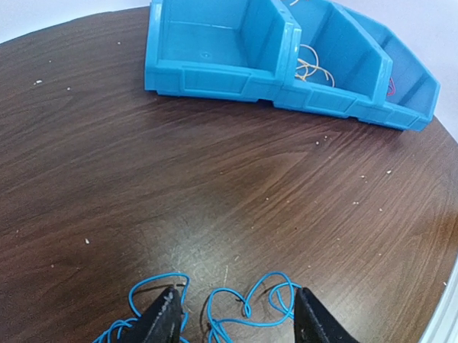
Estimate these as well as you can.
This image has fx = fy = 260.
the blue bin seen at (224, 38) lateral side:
left
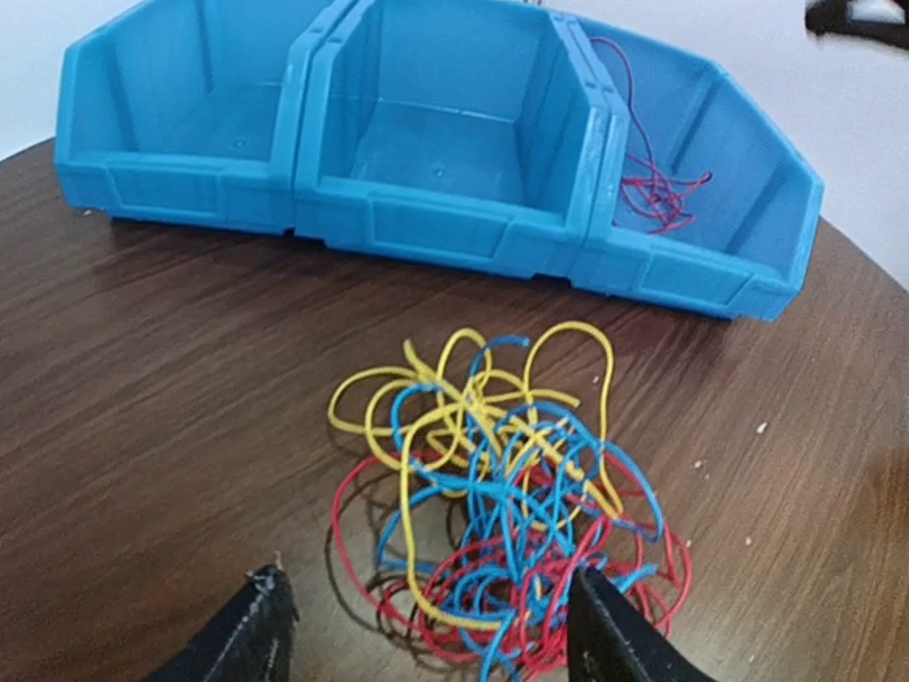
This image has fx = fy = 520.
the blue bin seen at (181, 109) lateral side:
left
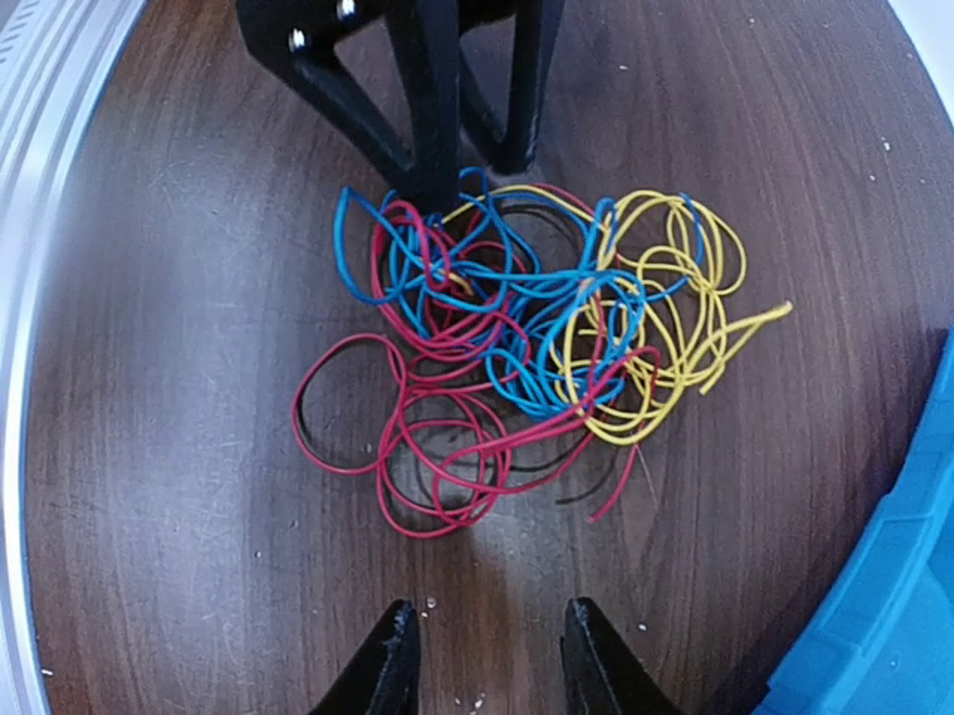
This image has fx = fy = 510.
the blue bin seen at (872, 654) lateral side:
right
